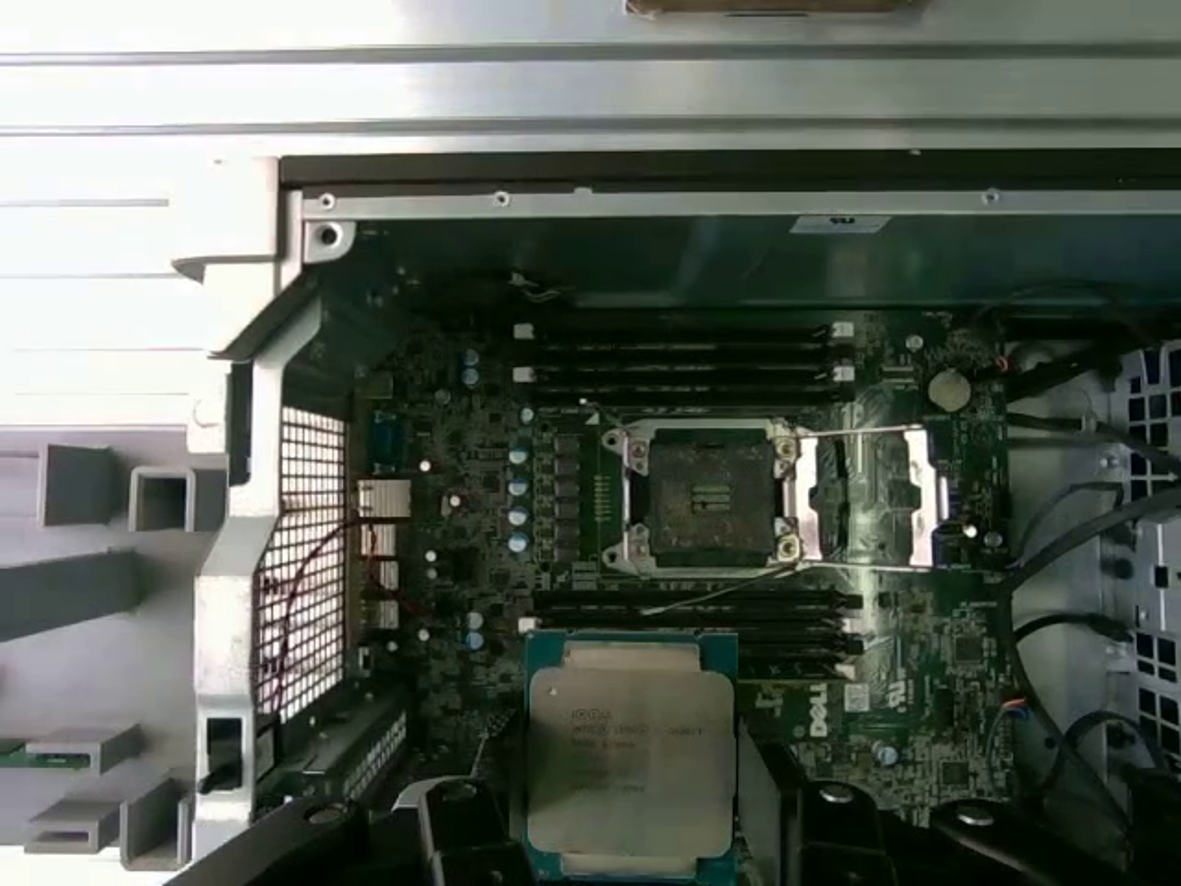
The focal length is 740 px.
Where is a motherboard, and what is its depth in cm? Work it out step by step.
Pixel: (781, 480)
Endpoints: (358, 558), (1004, 568)
Size in the image = sqrt((1004 - 358)^2 + (568 - 558)^2) = 646 px
Actual size: about 30.1 cm
Depth = focal length * actual size / size in the image = 740 * 30.1 / 646 = 34.5 cm
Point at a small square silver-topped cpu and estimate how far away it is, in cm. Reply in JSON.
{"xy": [630, 746], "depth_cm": 15.1}
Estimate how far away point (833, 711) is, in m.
0.34
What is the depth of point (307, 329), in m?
0.22
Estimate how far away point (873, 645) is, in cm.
34.6
